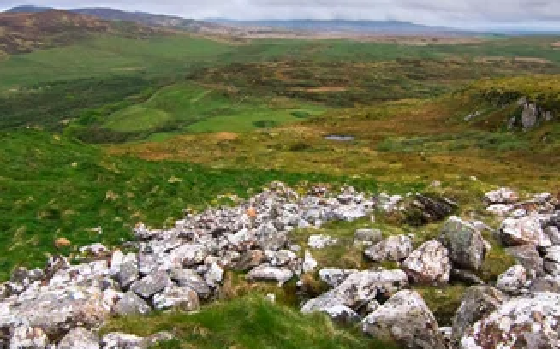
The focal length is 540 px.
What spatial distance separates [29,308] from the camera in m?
12.1

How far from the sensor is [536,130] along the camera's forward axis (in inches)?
2463

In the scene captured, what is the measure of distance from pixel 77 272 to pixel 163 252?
9.21 feet

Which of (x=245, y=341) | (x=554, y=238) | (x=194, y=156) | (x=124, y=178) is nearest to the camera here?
(x=245, y=341)

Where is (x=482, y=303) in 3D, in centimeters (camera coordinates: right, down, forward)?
(399, 255, 1085)

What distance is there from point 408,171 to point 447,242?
33268 millimetres

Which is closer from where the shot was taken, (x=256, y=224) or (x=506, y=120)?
(x=256, y=224)

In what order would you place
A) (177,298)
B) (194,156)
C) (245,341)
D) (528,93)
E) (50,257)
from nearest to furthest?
(245,341)
(177,298)
(50,257)
(194,156)
(528,93)

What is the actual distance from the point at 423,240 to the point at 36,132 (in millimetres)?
34404

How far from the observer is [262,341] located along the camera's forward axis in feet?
32.0

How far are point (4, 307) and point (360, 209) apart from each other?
13880 mm

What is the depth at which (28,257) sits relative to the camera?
19.9 m

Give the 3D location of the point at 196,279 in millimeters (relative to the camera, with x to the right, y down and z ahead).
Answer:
(-2226, 2769, 14204)

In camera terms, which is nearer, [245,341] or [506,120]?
[245,341]

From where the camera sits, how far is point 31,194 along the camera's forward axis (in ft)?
90.1

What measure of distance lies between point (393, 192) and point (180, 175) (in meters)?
13.4

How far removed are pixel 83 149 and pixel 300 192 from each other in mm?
19616

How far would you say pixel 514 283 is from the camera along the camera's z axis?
12.9 meters

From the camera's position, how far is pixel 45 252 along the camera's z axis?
20.6 m

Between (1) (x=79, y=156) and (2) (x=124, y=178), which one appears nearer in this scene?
(2) (x=124, y=178)

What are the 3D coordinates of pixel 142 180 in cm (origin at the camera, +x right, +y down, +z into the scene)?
(-795, 34, 3087)

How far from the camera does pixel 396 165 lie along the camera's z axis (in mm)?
51361

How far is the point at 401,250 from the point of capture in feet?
48.6
